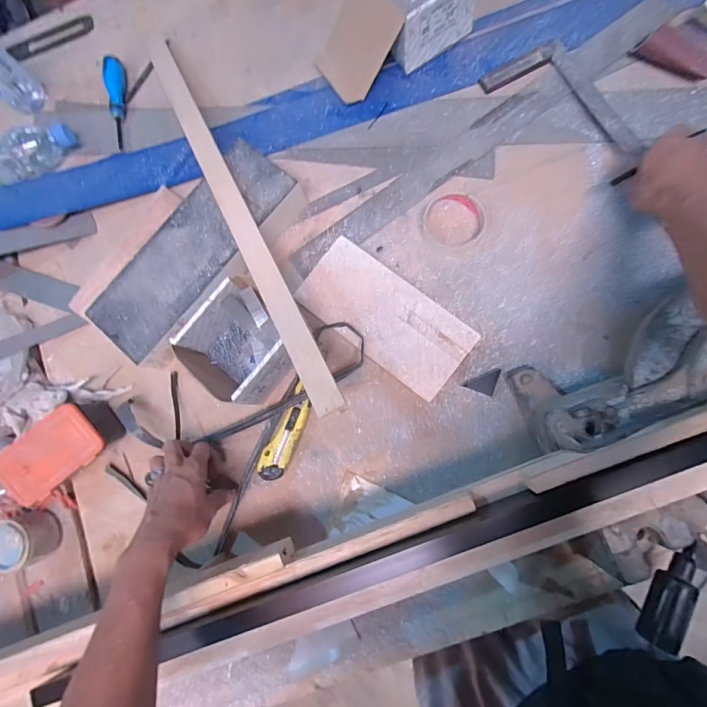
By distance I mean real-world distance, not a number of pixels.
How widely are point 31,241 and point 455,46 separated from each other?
750 millimetres

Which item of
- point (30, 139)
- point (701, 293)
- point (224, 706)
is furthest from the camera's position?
point (30, 139)

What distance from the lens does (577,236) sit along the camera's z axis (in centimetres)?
53.8

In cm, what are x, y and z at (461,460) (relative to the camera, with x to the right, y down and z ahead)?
(14.6, 14.5, 51.8)

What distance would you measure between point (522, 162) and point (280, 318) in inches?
16.97

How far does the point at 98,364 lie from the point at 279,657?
19.77 inches

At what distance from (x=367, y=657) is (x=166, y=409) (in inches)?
17.25

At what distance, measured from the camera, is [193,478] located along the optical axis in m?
0.445

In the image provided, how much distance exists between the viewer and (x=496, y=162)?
0.574m

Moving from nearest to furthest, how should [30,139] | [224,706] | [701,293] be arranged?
[701,293] → [224,706] → [30,139]

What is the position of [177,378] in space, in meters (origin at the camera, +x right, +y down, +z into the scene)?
(-0.267, 0.039, 0.583)

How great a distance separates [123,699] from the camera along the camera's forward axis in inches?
11.28

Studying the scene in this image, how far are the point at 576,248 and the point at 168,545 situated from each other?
618mm

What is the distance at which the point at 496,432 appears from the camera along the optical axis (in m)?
0.516

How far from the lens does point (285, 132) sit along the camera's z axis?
0.611 meters

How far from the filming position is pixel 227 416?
56.8 centimetres

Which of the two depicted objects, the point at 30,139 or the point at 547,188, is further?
the point at 30,139

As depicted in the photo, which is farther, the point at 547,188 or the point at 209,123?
the point at 209,123

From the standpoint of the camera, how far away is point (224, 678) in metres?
0.513

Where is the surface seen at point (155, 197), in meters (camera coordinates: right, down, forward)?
(-0.320, -0.252, 0.621)

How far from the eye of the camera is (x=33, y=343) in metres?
0.611

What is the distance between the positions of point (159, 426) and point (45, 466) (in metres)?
0.144

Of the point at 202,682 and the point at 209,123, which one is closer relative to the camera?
the point at 202,682
